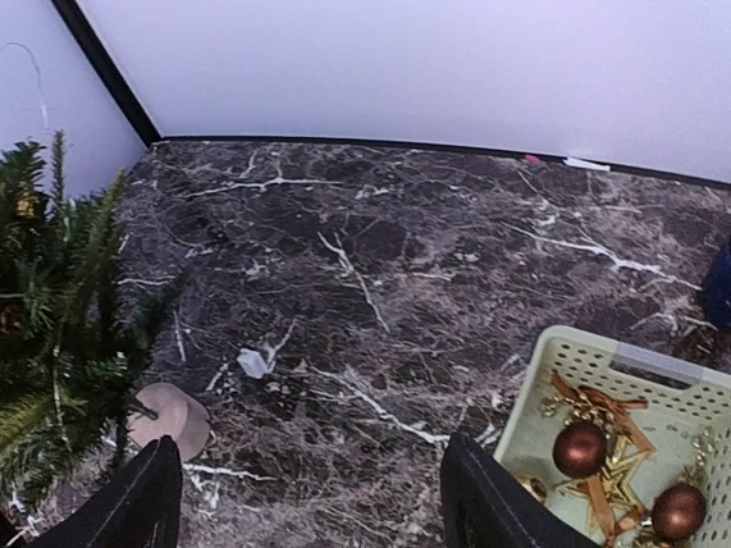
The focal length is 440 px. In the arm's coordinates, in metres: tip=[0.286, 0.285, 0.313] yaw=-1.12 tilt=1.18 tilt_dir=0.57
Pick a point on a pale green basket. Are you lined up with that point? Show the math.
Pale green basket: at (528, 444)
Where the gripper would land if lowered straight down: (411, 527)
Gap right in the picture ≈ 0.109 m
Gap up in the picture ≈ 0.056 m
Picture right, in the arm's axes = (cos(yaw), sin(yaw)) = (cos(-1.12), sin(-1.12)) = (0.436, -0.900)
Picture up, in the arm's axes = (-sin(yaw), cos(yaw)) = (0.900, 0.436)
Move = gap right × picture right + gap up × picture up = 0.109 × (0.436, -0.900) + 0.056 × (0.900, 0.436) = (0.098, -0.074) m
Goal = tip + move = (0.286, 0.285) + (0.098, -0.074) = (0.384, 0.211) m
Distance to move = √(0.098² + (-0.074)²) = 0.123 m
Lined up (within 0.02 m)? 0.123 ≥ 0.02, so no
